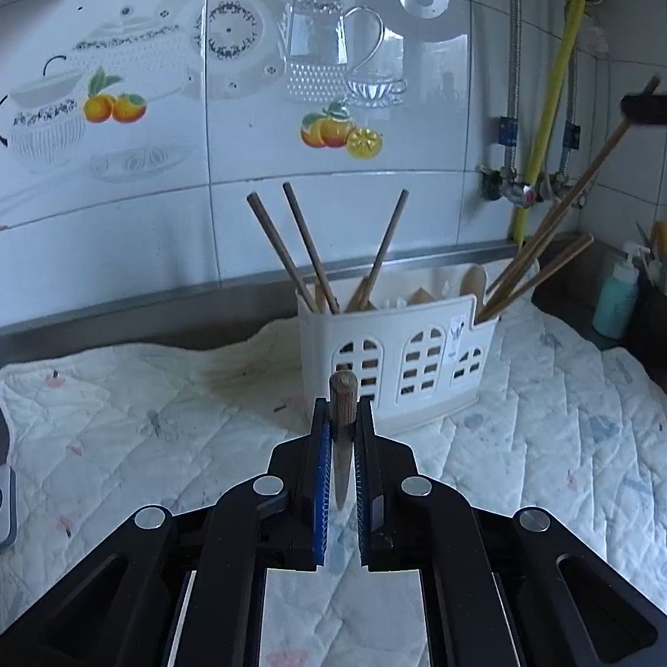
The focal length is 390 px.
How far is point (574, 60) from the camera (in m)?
0.418
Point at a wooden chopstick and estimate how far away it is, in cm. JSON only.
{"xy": [266, 223], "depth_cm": 29.4}
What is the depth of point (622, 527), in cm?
23.7
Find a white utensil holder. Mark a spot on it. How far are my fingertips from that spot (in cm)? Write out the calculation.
Where the fingertips would meet: at (344, 412), depth: about 13.1 cm
White utensil holder: at (419, 358), depth: about 33.2 cm
Ahead = object depth - fingertip depth = 33.2 - 13.1 = 20.1 cm
Right of the fingertips: about 6.5 cm
Down from the fingertips: about 0.5 cm
Straight-line distance = sqrt(ahead^2 + right^2 + down^2) = sqrt(20.1^2 + 6.5^2 + 0.5^2) = 21.1 cm
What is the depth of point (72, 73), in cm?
24.2
